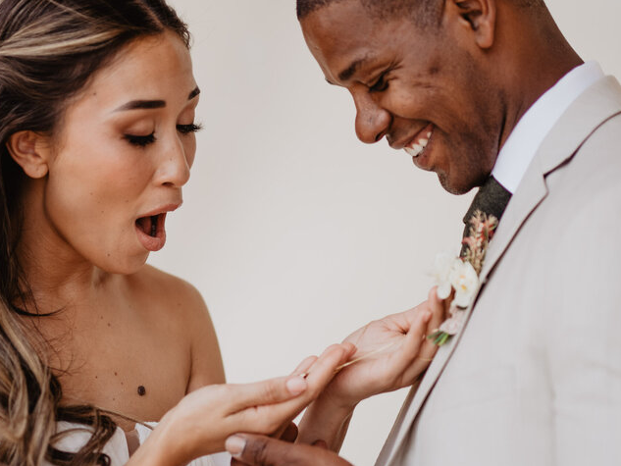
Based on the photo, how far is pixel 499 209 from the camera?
174 centimetres

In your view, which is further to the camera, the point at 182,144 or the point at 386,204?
the point at 386,204

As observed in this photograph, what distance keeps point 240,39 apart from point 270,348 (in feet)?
4.29

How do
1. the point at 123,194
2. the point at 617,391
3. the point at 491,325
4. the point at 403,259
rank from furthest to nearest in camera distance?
the point at 403,259, the point at 123,194, the point at 491,325, the point at 617,391

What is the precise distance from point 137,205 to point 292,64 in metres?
2.00

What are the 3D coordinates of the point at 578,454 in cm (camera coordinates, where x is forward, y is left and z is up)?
(129, -35, -29)

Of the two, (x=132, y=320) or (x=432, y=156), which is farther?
(x=132, y=320)

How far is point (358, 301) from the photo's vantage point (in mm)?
3539

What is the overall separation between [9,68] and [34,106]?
0.09m

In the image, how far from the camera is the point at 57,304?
222 centimetres

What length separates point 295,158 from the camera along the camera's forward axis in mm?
3896

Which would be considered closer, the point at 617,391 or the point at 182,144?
the point at 617,391

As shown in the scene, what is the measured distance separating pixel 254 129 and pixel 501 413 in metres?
2.74

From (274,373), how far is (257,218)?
2.08ft

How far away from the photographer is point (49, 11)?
2070mm

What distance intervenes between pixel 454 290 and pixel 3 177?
1.03m

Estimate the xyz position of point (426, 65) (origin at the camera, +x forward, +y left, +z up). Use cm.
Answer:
(172, -20, 29)

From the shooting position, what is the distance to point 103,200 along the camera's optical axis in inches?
80.5

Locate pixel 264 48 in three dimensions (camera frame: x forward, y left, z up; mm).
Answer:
(4071, 189, 753)

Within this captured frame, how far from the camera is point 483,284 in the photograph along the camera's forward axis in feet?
5.44

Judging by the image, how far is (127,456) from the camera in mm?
2041

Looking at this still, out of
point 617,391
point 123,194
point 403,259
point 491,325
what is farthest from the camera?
point 403,259

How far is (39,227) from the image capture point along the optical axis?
2177 mm
